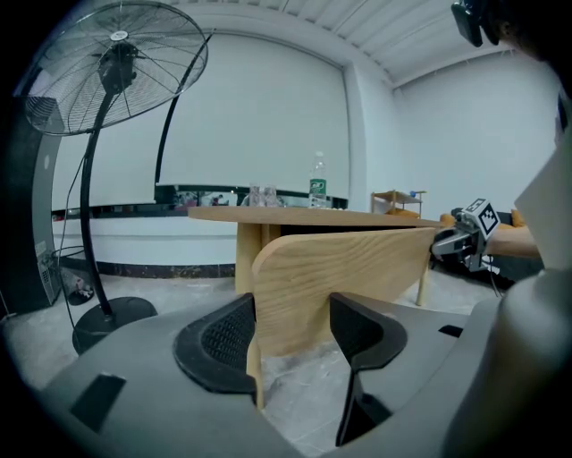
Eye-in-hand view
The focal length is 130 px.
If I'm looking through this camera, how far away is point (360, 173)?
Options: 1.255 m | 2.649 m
1.255 m
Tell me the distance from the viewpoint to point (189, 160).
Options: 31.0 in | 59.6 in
31.0 in
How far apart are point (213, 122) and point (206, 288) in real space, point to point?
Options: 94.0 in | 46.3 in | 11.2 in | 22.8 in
46.3 in
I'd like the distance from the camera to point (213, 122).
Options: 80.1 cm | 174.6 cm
80.1 cm
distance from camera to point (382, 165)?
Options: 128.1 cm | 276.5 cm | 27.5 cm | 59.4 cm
128.1 cm
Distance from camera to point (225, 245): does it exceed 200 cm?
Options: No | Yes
No
